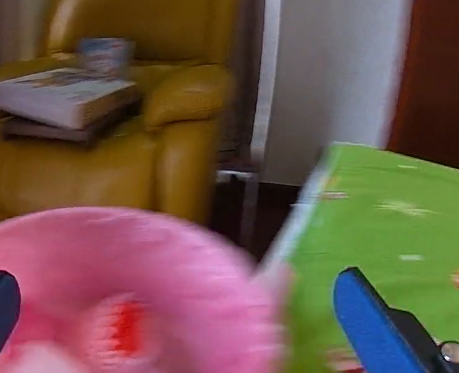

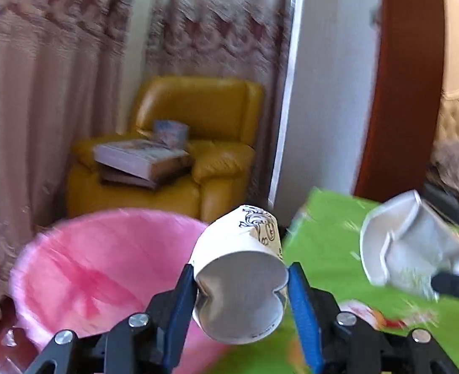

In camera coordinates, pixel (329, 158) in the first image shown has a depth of 22 inches.
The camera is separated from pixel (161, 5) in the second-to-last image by 56 inches.
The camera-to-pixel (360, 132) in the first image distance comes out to 44 inches.
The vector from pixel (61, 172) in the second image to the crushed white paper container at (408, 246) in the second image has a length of 59 inches.
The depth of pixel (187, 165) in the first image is 40 inches.
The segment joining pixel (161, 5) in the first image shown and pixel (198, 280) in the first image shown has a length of 55 inches.
